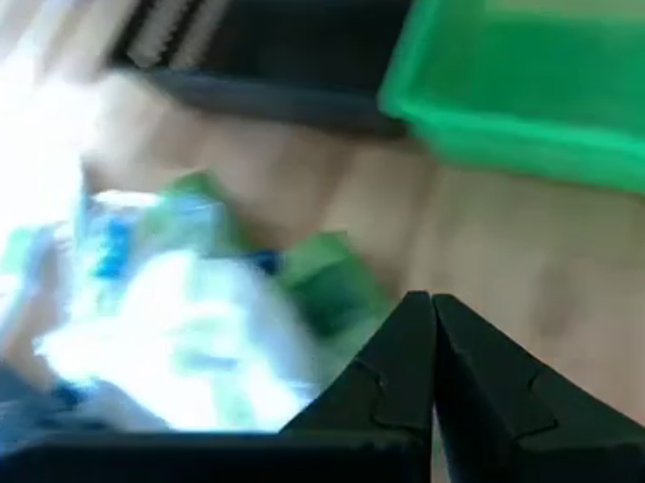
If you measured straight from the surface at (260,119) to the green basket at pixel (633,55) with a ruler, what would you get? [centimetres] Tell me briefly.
My estimate is 19.0 cm.
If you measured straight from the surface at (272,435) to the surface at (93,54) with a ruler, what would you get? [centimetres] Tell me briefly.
My estimate is 38.6 cm.
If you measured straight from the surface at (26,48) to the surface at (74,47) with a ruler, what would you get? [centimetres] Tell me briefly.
My estimate is 3.9 cm.
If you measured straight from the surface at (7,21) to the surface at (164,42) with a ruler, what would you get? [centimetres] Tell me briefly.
My estimate is 18.2 cm.
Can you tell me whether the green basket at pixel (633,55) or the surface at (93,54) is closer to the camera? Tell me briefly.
Pretty sure it's the green basket at pixel (633,55).
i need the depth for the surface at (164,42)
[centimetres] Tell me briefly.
About 30.3 cm.
